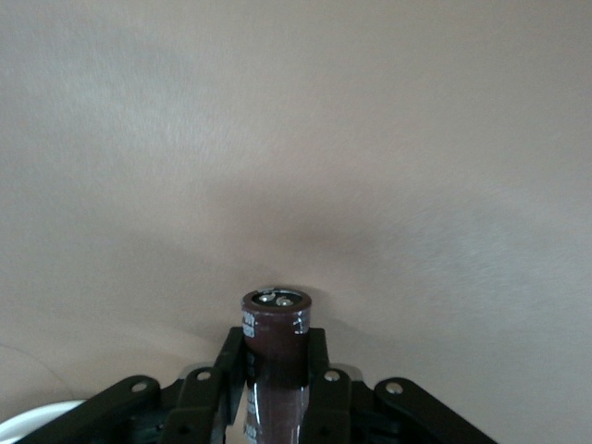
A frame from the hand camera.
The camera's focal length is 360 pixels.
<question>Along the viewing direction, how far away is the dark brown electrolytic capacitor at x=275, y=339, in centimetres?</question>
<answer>13.9 centimetres</answer>
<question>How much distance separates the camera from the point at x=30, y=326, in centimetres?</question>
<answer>17.3 centimetres</answer>
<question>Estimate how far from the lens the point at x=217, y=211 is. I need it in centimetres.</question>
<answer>16.8 centimetres</answer>
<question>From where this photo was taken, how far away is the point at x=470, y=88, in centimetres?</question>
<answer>16.6 centimetres</answer>
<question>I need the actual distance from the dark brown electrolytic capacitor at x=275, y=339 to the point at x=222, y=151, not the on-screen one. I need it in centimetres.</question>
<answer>8.6 centimetres</answer>
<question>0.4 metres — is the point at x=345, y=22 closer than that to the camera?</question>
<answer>Yes</answer>
